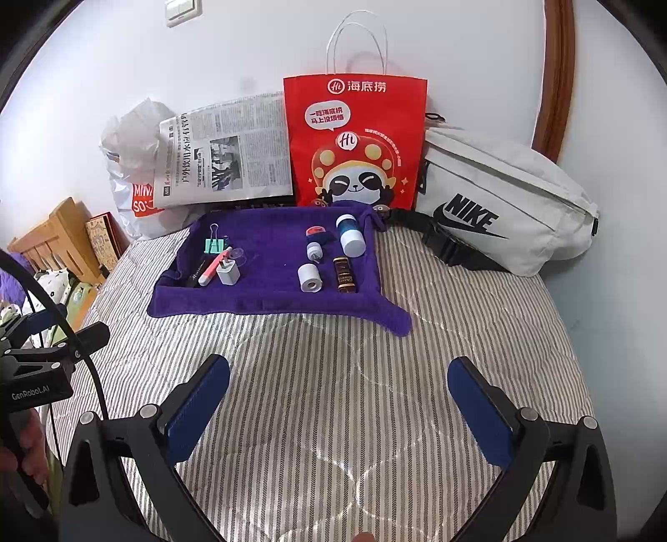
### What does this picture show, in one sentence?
It shows black gripper jaws in front of a striped bed-like surface, where small items sit on a purple cloth with several bags and a newspaper behind it.

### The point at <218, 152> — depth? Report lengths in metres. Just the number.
0.395

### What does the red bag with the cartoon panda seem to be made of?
It seems to be made of paper.

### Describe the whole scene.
A striped, quilted surface like a bed has a purple cloth spread on it, with small bottles, a clip, a white plug and other little items on top. Behind the cloth, a plastic bag, a newspaper, a red paper bag and a white Nike bag rest near a pale wall. Black gripper jaws with blue pads reach in from the bottom, and a hand is visible at the lower left.

